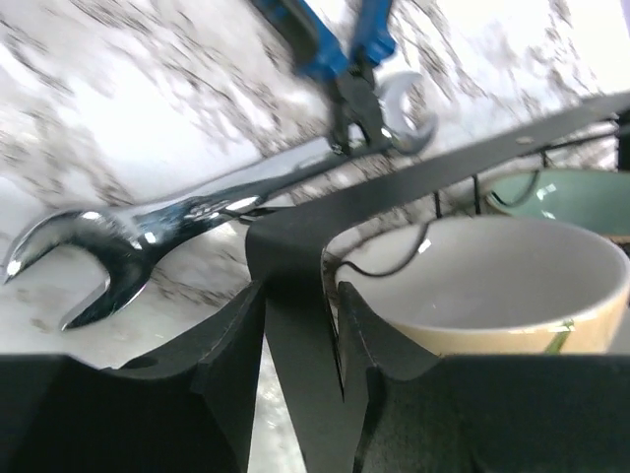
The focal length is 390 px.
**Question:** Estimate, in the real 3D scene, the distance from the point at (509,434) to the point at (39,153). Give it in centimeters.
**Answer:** ~15.9 centimetres.

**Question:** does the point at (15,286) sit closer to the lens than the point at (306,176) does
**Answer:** Yes.

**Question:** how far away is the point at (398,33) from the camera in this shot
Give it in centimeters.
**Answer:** ~22.1 centimetres.

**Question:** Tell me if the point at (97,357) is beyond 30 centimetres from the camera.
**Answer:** No.

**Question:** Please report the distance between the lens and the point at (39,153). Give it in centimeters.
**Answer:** ~13.3 centimetres.

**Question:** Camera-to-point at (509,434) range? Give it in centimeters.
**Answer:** ~3.0 centimetres.

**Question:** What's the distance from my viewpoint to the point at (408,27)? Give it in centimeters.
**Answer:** ~22.5 centimetres.

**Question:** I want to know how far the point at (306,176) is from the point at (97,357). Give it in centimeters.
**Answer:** ~12.2 centimetres.

